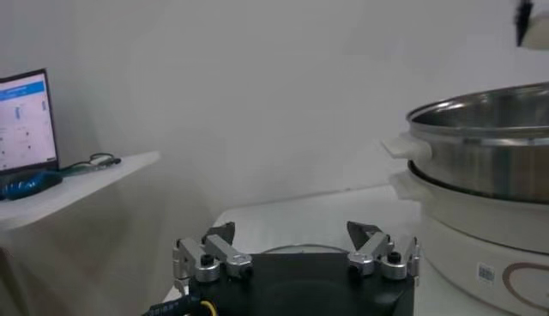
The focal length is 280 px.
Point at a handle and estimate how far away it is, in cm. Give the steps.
Pixel: (407, 147)
Endpoints: (381, 143), (431, 149)
Apparent span = √((431 - 381)² + (149 - 143)²) = 50 px
Real span ≈ 6.8 cm
Depth = focal length · real span / apparent span = 280 · 6.8 / 50 = 38.1 cm
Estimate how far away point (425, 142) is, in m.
0.344
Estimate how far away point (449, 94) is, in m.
0.658
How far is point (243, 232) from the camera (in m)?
0.638
